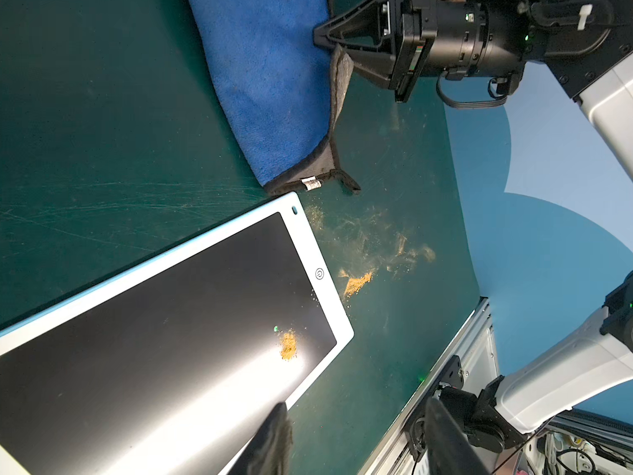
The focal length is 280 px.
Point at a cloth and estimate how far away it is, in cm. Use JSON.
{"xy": [258, 16], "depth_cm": 25.1}
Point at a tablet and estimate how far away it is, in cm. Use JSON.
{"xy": [138, 379], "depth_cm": 20.7}
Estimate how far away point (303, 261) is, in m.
0.313
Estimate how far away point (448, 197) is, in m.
0.570
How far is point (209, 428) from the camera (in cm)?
24.1
